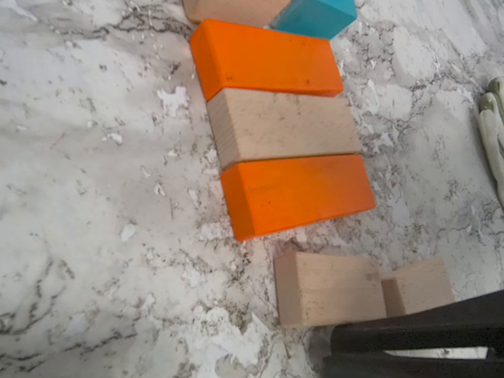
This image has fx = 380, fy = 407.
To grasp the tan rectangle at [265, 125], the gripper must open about 29 mm.
